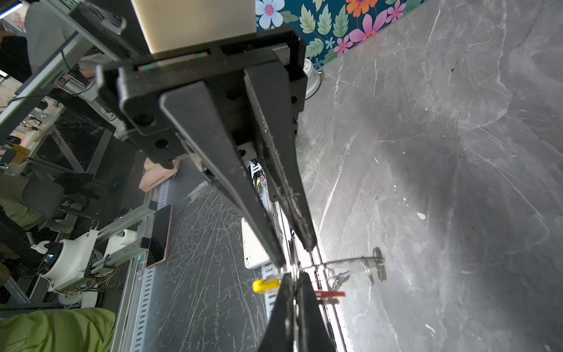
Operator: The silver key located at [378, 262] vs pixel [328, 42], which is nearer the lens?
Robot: silver key located at [378, 262]
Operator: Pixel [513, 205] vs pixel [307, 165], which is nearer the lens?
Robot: pixel [513, 205]
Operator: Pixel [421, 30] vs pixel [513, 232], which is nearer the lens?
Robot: pixel [513, 232]
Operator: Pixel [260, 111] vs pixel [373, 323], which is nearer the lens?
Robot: pixel [260, 111]
